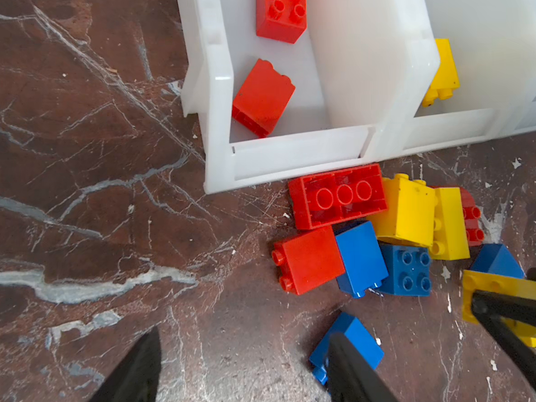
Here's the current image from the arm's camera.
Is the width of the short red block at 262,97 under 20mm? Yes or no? No
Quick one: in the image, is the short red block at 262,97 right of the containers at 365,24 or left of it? left
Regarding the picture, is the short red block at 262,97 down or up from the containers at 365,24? down
